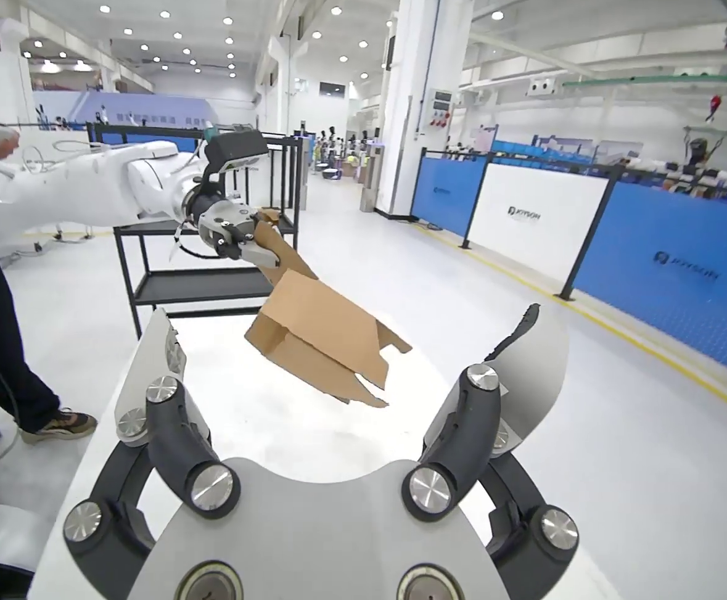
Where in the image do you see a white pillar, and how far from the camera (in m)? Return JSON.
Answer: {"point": [417, 92], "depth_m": 4.03}
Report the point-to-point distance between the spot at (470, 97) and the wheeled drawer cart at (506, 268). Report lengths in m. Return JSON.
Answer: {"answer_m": null}
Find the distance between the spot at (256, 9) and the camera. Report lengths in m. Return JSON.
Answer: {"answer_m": 4.44}
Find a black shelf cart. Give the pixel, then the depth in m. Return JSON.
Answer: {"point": [203, 287], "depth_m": 1.31}
